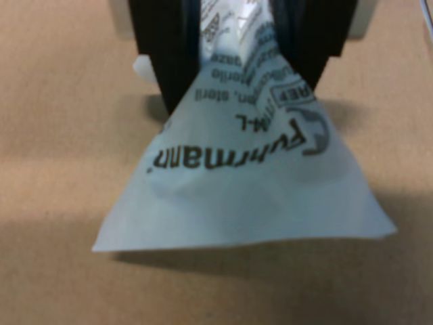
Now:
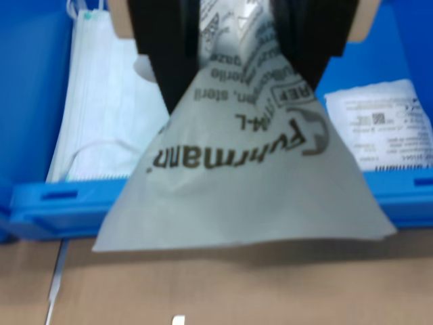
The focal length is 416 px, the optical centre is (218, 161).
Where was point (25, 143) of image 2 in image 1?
out of view
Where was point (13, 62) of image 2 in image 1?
out of view
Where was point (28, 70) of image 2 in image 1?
out of view
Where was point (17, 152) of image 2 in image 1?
out of view
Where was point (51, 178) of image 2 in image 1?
out of view
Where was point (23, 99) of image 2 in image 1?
out of view
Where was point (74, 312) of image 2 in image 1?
out of view
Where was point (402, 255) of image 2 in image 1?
out of view
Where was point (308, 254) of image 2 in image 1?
out of view
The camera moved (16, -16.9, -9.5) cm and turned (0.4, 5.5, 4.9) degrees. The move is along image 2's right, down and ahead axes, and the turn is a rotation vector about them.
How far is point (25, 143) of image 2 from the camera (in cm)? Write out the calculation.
Match in image 1: out of view, so can't triangulate
Depth by eye: about 27.2 cm
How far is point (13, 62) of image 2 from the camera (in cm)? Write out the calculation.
Match in image 1: out of view, so can't triangulate
Depth by eye: about 26.6 cm
